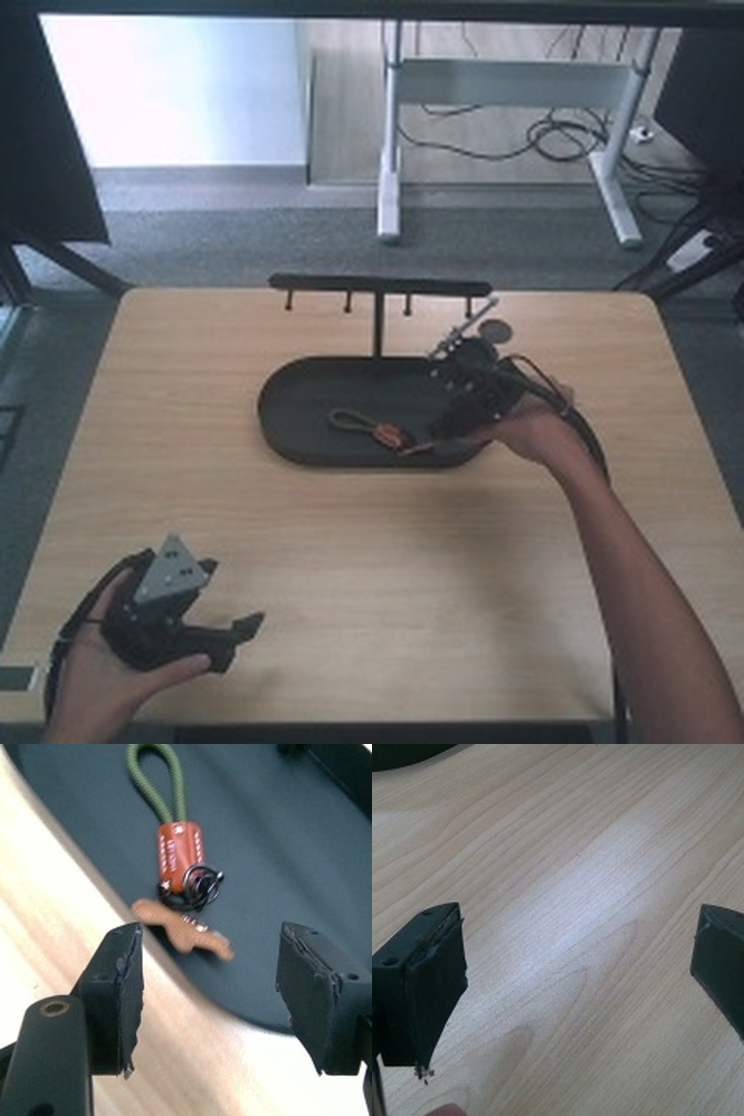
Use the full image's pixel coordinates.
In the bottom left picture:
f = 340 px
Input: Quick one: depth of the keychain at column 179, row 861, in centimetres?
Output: Around 19.3 cm.
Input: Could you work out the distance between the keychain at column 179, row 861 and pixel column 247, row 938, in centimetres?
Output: Around 5.9 cm.
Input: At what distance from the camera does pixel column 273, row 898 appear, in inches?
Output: Around 7.8 in.
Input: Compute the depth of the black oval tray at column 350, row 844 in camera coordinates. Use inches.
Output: Around 8.0 in.
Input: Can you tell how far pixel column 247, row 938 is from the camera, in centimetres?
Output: Around 19.3 cm.
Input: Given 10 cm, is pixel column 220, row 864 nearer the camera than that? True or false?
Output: False.
